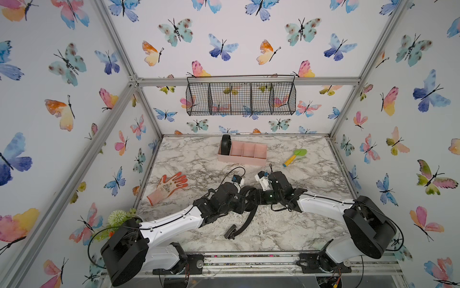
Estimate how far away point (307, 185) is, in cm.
99.5
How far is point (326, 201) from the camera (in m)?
0.554
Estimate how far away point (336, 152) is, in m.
1.197
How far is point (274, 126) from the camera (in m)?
1.238
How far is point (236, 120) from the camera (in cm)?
121.2
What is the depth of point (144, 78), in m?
0.953
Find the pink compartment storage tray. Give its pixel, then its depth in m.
(244, 152), 1.144 m
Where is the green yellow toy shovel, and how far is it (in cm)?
(299, 152), 111.7 cm
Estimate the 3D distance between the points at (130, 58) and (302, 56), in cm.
83.9
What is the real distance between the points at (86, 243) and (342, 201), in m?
0.888
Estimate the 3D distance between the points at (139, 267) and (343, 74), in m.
1.155
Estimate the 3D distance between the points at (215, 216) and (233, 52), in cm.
74.4
